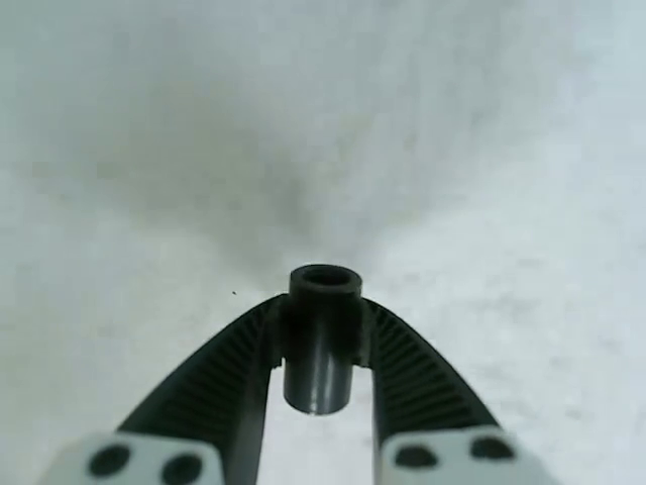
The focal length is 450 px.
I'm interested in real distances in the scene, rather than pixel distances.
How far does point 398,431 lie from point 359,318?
46 mm

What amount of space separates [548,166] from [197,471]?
0.148 m

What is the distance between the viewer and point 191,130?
0.495 ft

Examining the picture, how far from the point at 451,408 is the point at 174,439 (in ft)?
0.173

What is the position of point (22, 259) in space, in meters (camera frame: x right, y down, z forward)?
(-0.108, 0.006, 0.159)

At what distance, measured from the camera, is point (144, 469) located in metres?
0.071

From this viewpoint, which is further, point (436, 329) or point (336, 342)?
point (436, 329)

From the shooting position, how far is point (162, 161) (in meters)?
0.153

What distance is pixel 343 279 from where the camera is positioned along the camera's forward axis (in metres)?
0.134

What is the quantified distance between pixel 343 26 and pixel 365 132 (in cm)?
3.3

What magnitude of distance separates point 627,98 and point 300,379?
14.4 cm

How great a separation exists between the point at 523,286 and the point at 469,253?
2.7 centimetres

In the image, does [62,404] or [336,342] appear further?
[62,404]

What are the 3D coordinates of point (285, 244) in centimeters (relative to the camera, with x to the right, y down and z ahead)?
(-1.7, 0.0, 16.6)

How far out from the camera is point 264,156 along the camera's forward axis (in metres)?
0.155

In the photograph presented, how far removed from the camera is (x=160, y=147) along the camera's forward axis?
152 millimetres

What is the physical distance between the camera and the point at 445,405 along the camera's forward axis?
0.300ft

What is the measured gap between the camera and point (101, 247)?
161 millimetres

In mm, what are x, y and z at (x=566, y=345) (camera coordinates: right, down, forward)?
(97, 42, 190)

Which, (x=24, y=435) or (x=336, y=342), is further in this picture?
(x=24, y=435)

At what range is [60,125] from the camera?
0.482 feet
